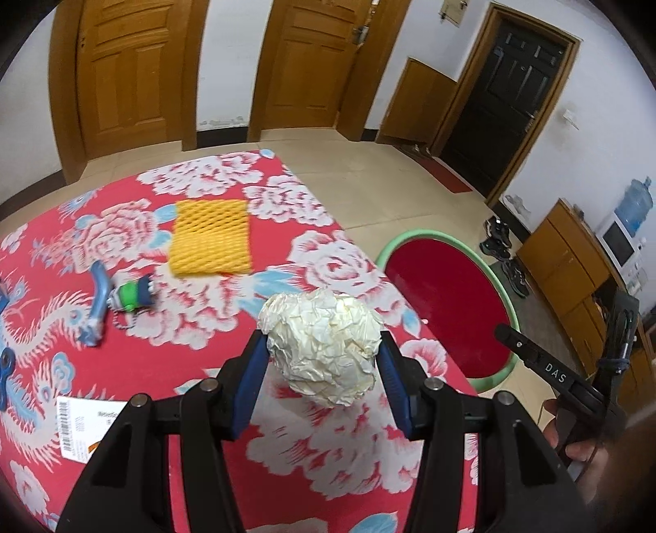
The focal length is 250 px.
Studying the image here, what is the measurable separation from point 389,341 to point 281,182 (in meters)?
0.279

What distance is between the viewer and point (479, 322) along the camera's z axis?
373 millimetres

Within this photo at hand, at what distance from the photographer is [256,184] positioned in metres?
0.309

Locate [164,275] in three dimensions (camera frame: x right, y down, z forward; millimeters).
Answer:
(-145, 4, 195)

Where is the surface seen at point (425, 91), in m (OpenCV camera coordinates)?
(0.910, -1.629, 1.724)

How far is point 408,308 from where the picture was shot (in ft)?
0.769

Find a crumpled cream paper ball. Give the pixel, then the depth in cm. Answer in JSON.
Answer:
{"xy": [324, 349], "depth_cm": 9.8}

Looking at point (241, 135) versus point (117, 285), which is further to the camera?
point (241, 135)

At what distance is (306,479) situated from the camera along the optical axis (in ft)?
0.411

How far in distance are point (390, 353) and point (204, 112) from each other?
5.530 ft

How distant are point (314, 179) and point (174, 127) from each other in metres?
1.073

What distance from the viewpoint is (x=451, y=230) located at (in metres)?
1.438

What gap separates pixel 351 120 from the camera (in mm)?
1880

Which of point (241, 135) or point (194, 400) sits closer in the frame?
point (194, 400)

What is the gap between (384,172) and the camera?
5.560ft

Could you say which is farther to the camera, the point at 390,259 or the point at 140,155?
the point at 140,155

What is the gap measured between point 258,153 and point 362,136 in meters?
1.941

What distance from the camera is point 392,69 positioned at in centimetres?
147.4
